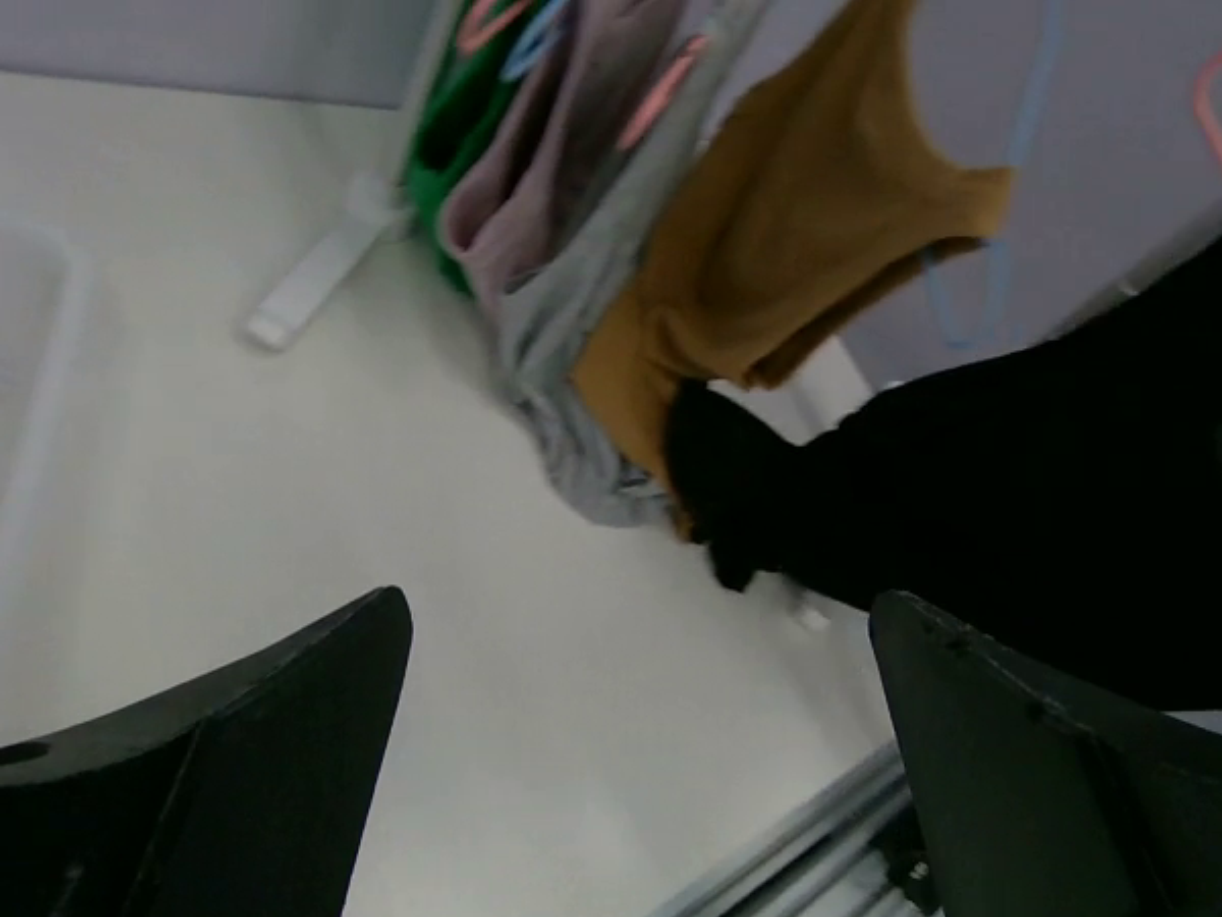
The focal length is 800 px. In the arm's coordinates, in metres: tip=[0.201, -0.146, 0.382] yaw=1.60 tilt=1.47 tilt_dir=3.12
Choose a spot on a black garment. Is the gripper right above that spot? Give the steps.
Black garment: at (1084, 492)
Going straight down, the gripper lands at: (302, 867)
Gap right in the picture ≈ 0.311 m
Gap up in the picture ≈ 0.175 m
Picture right, in the arm's axes = (cos(yaw), sin(yaw)) = (cos(1.60), sin(1.60)) = (-0.029, 1.000)
Picture up, in the arm's axes = (-sin(yaw), cos(yaw)) = (-1.000, -0.029)
Move = gap right × picture right + gap up × picture up = 0.311 × (-0.029, 1.000) + 0.175 × (-1.000, -0.029) = (-0.184, 0.306) m
Target = tip + move = (0.201, -0.146) + (-0.184, 0.306) = (0.017, 0.160) m
Distance to move = √((-0.184)² + 0.306²) = 0.357 m
Lined up (within 0.02 m)? 0.357 ≥ 0.02, so no
